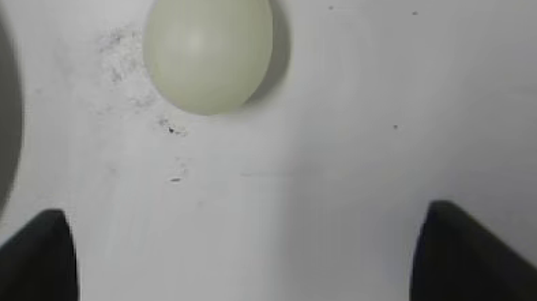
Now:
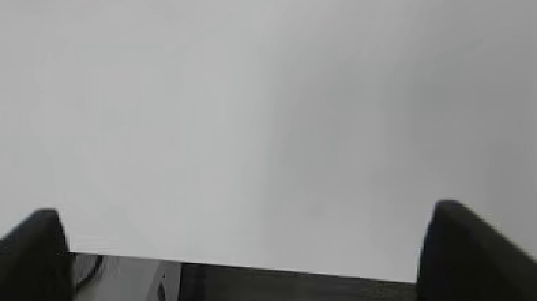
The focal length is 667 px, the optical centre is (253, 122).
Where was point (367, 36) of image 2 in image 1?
out of view
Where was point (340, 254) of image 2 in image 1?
out of view
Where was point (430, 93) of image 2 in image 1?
out of view
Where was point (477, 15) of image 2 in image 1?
out of view
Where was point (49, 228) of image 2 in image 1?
on the gripper
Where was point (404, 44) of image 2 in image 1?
out of view
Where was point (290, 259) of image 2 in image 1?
out of view
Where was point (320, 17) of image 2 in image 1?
out of view
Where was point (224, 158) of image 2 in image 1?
out of view
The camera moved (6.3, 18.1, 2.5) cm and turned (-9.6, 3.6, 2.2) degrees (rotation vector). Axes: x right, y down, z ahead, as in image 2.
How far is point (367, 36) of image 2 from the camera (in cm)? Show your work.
Match in image 1: out of view, so can't triangulate
Depth by eye: about 27.1 cm
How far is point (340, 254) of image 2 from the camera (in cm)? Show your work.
Match in image 1: out of view, so can't triangulate
Depth by eye: about 29.6 cm
